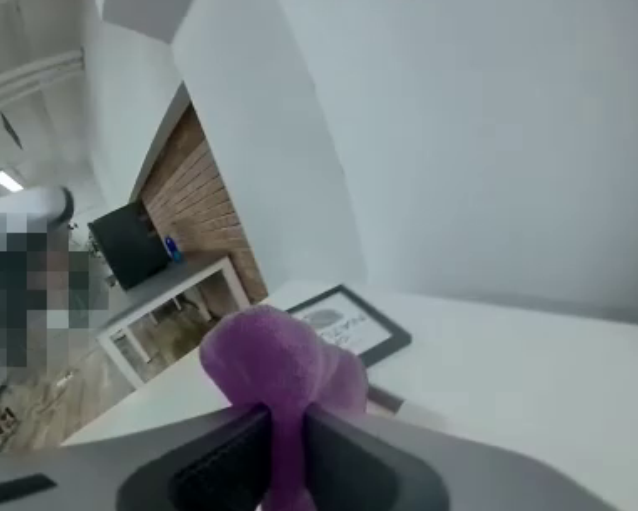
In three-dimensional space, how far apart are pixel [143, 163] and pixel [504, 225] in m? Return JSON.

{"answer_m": 1.74}

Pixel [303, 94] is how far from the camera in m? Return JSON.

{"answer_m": 0.37}

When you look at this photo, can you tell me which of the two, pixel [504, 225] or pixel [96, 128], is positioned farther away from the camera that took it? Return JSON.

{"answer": "pixel [96, 128]"}

